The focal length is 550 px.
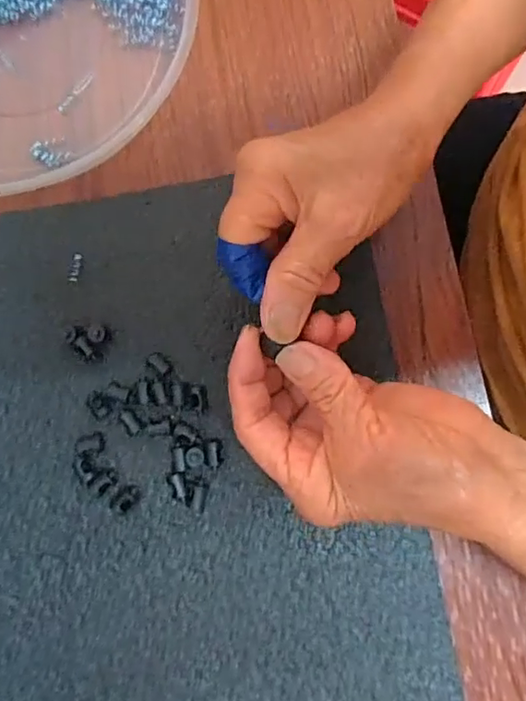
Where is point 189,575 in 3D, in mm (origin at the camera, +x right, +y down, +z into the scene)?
(-38, 111, 305)

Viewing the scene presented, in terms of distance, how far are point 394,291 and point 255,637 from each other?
19.3 cm

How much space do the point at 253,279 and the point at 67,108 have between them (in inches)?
7.36

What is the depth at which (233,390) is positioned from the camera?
0.251m

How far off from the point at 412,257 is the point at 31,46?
0.275 m

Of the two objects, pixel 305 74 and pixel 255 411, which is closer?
pixel 255 411

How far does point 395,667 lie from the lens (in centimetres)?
29.8

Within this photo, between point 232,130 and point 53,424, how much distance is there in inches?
7.95

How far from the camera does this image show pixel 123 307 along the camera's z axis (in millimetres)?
311

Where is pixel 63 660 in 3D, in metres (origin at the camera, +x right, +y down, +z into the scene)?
(-0.101, 0.151, 0.305)

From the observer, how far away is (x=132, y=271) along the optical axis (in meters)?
0.313

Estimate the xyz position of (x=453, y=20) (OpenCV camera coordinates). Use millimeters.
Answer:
(88, -154, 236)

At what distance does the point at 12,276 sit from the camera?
31.1cm

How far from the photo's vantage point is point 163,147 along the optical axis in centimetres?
32.8

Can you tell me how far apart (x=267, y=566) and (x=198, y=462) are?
0.208ft

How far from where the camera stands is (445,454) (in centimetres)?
22.8

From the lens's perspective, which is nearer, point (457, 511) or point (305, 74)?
point (457, 511)

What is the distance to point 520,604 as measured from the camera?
1.004ft

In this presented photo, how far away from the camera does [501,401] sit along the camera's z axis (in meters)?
0.378

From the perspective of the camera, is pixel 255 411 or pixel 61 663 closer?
pixel 255 411

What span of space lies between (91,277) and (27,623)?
0.180 meters
